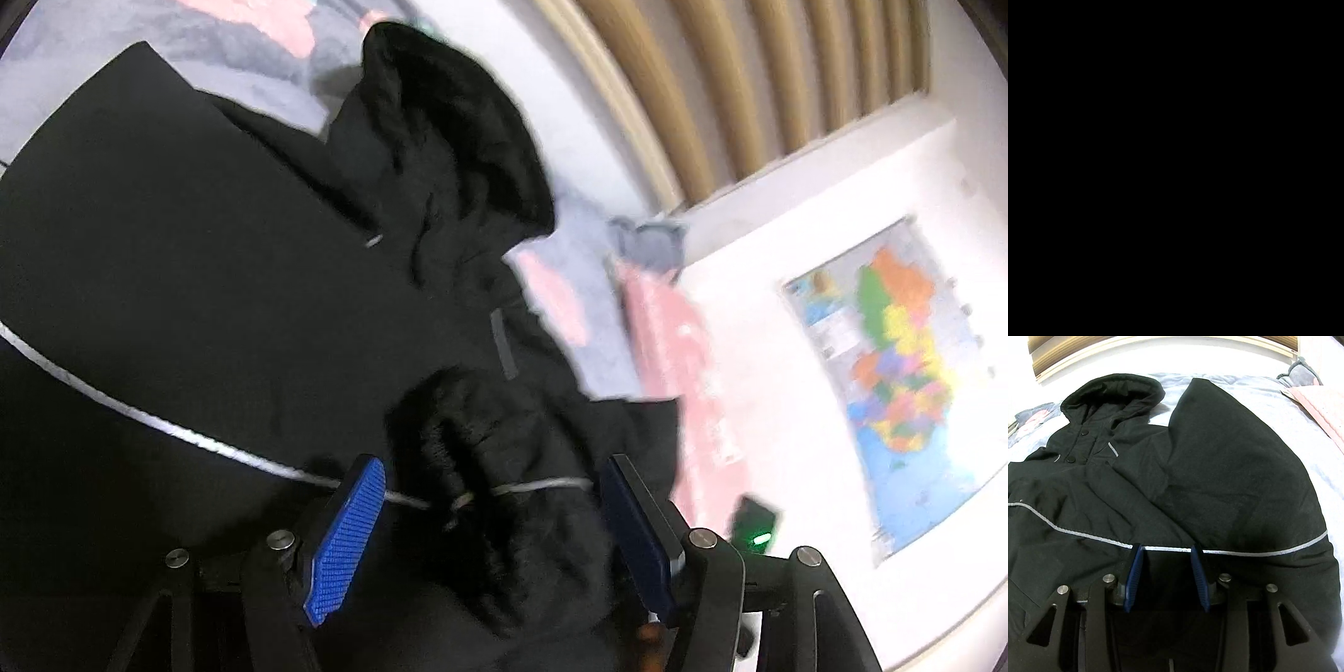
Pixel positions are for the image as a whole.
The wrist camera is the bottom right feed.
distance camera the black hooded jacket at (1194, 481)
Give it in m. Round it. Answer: 0.14 m
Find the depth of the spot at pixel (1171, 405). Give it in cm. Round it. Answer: 35 cm
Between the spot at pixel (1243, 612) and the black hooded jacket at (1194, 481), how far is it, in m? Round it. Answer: 0.11 m
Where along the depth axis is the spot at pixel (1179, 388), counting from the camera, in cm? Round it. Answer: 44 cm
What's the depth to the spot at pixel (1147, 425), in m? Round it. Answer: 0.22 m
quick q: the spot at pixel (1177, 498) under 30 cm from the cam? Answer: yes
